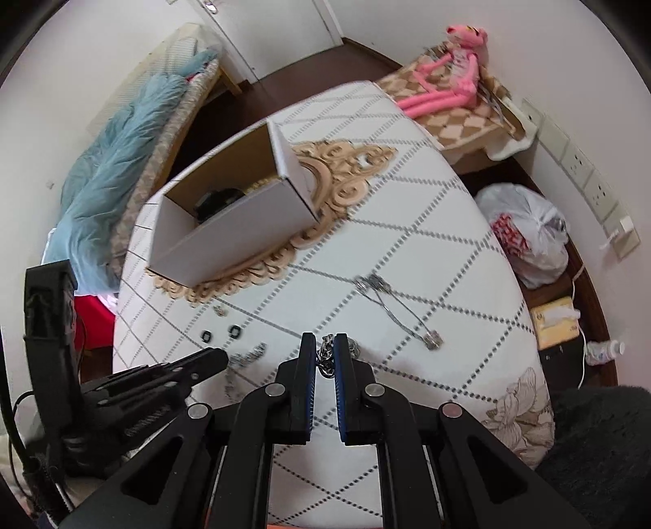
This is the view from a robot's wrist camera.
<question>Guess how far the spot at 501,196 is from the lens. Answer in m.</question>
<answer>0.500m</answer>
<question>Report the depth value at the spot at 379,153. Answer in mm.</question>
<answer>251mm</answer>
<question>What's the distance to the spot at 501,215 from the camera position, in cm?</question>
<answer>44.7cm</answer>
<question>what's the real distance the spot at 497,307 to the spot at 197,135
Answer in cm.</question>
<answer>222.2cm</answer>
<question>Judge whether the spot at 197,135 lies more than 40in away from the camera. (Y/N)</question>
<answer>Y</answer>
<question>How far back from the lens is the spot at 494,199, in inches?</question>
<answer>20.1in</answer>
